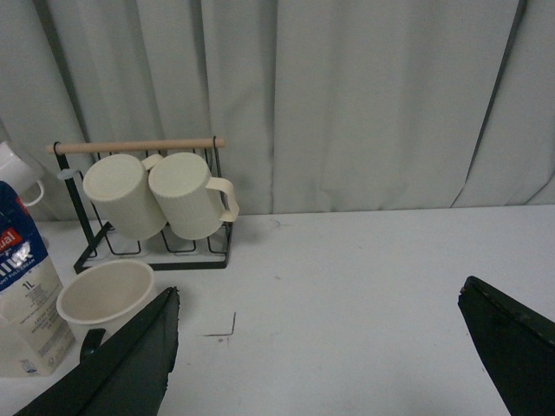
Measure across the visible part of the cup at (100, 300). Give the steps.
Real size ≈ 9.2 cm
Endpoints: (69, 326), (145, 264)
Size in pixels = √((145 - 69)² + (326 - 264)²) = 98 px
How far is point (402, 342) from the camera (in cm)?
38.6
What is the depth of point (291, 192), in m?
0.591
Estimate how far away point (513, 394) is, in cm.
8.1
